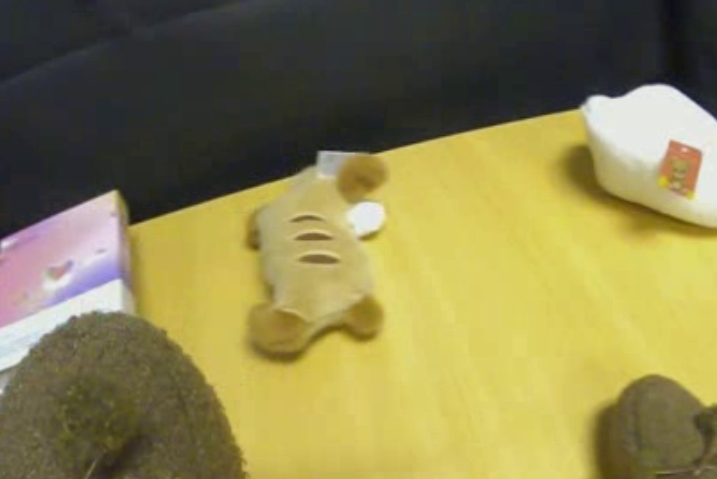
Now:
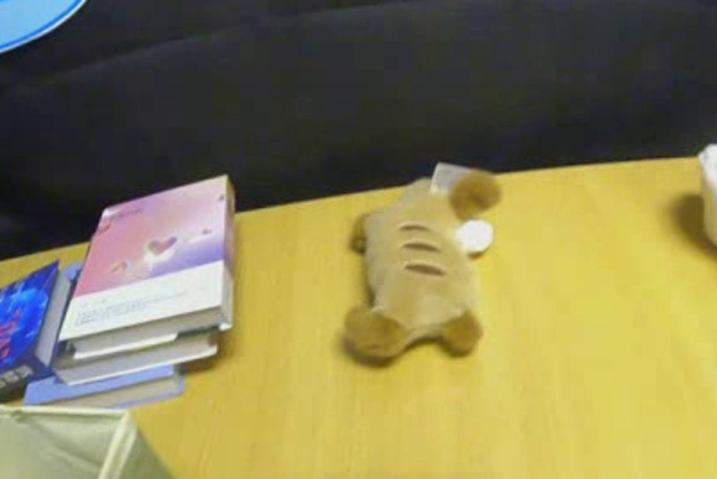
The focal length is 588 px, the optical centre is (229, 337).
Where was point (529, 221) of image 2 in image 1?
[419, 195]
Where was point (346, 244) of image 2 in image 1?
[242, 243]
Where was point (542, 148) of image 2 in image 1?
[424, 120]
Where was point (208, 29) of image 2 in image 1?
[79, 46]
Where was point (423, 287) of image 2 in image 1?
[320, 277]
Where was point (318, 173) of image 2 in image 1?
[204, 175]
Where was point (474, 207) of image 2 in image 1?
[361, 189]
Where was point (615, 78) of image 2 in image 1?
[492, 44]
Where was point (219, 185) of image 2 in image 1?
[109, 201]
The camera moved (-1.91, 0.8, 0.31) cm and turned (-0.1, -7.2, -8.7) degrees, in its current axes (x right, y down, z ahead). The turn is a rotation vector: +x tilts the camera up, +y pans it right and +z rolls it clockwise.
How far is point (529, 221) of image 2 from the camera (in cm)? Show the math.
Same point in image 1: (419, 195)
Lens distortion: too large to triangulate
Estimated depth ≈ 58.5 cm
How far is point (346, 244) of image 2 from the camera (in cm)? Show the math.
Same point in image 1: (242, 243)
Lens distortion: too large to triangulate
Estimated depth ≈ 65.7 cm
